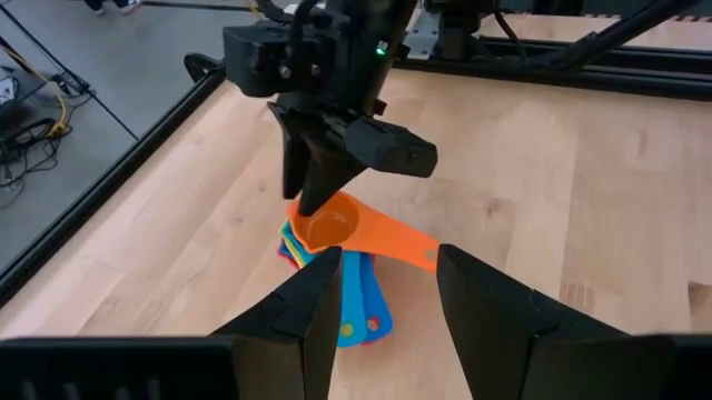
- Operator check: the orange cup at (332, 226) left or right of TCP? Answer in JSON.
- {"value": "left"}
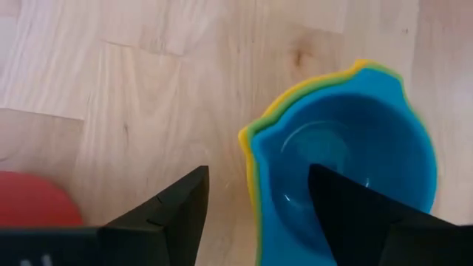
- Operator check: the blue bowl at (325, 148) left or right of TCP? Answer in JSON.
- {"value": "right"}
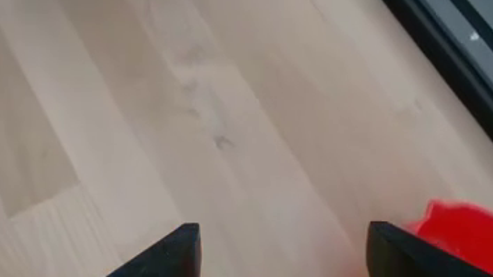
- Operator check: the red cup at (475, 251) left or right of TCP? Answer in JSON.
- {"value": "right"}
